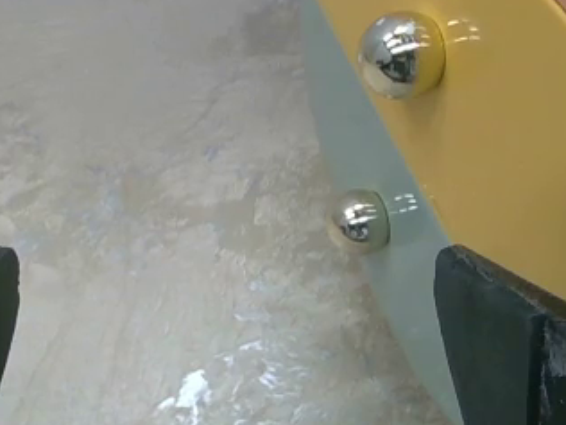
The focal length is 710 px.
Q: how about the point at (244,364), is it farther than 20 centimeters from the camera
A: yes
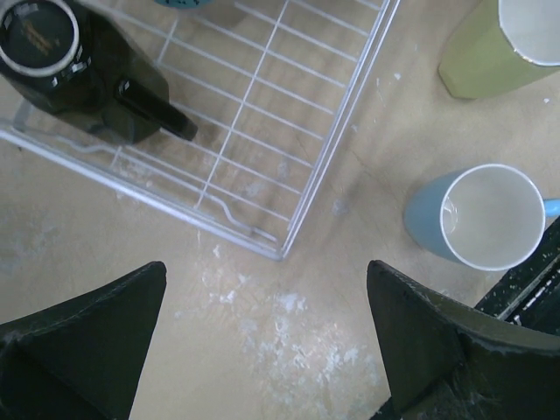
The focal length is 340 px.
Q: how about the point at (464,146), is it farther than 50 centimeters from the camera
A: no
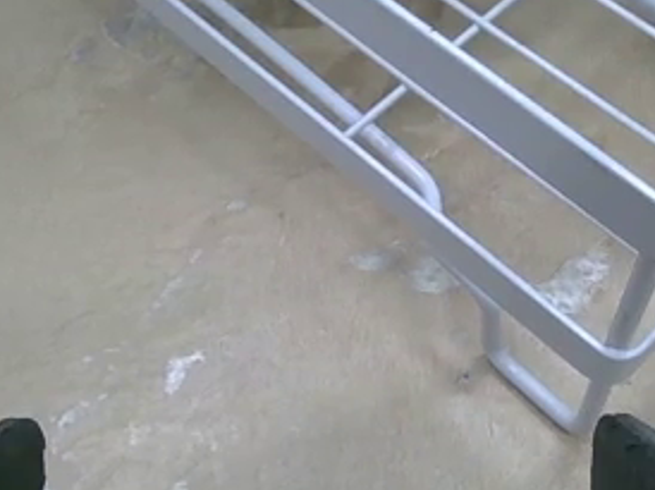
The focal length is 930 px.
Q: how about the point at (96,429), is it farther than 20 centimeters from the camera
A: yes
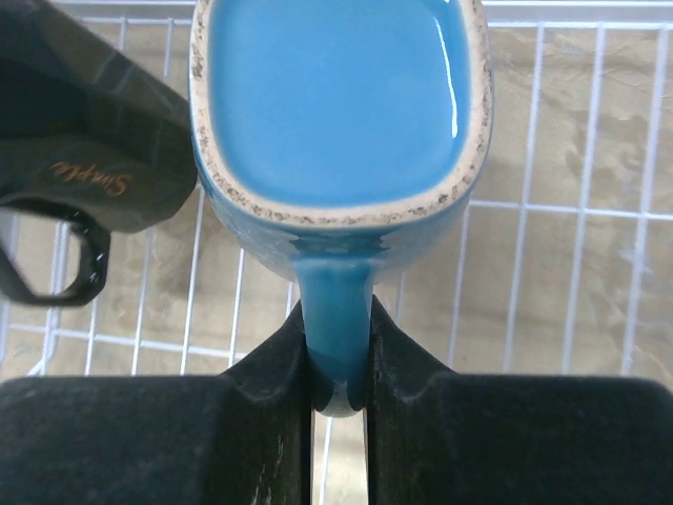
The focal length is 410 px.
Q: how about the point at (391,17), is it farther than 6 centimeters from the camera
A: yes
